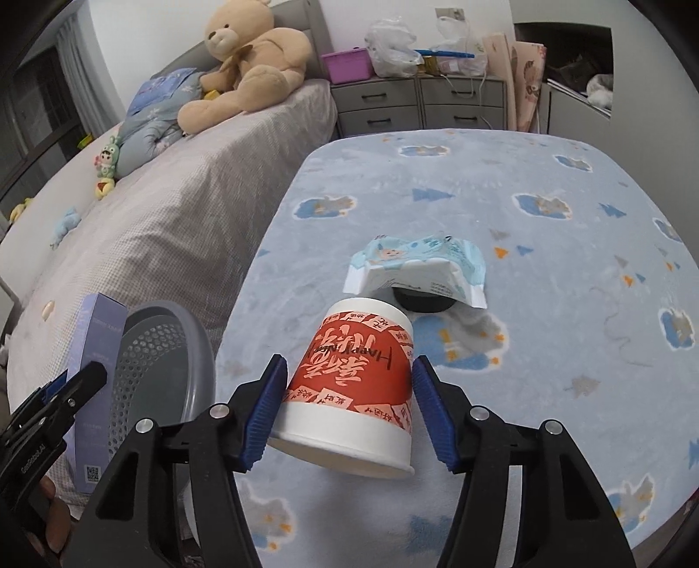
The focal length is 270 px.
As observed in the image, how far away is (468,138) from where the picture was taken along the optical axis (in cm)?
41.4

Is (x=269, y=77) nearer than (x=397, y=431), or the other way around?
(x=397, y=431)

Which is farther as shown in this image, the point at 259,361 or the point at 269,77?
the point at 269,77

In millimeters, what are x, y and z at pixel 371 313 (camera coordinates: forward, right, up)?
(125, 10, -10)

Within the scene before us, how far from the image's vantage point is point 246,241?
0.650 meters

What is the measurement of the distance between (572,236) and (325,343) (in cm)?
30.3

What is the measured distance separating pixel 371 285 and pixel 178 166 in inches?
25.12

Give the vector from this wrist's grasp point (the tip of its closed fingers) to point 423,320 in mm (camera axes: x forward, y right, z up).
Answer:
(83, 59, 13)

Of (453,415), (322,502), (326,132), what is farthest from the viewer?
(326,132)

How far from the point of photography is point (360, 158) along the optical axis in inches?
16.62

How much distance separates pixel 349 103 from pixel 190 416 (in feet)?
4.893

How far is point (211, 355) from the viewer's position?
0.228m

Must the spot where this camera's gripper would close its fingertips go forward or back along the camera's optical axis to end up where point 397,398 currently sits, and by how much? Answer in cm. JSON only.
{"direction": "back", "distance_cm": 2.9}

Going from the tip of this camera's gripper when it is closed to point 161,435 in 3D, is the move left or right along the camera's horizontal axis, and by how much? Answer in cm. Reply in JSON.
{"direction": "left", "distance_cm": 6.1}

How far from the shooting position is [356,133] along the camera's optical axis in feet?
4.319

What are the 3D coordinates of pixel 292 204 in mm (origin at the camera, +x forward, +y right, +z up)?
(369, -83, 128)

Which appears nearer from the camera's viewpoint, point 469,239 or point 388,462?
point 388,462

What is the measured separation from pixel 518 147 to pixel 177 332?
0.638 m

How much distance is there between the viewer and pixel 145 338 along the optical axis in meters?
0.306

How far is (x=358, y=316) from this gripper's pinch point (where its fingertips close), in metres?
0.026

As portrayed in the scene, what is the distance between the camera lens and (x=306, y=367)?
0.109 m

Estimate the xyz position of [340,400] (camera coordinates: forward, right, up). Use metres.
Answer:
(0.092, -0.003, -0.039)

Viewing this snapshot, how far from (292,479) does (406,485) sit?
78 mm

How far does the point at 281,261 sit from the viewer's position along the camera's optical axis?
293 millimetres

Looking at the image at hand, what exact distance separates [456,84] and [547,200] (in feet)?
3.884

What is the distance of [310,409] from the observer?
90mm

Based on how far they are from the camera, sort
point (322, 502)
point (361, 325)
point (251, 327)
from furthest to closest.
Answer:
1. point (251, 327)
2. point (322, 502)
3. point (361, 325)
